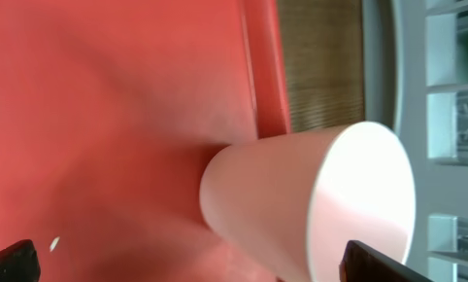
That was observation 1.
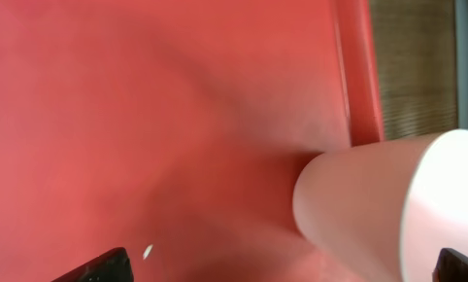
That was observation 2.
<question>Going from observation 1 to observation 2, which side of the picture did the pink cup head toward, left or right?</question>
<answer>Right</answer>
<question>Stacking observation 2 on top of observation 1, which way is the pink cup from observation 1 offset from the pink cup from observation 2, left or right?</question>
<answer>Left</answer>
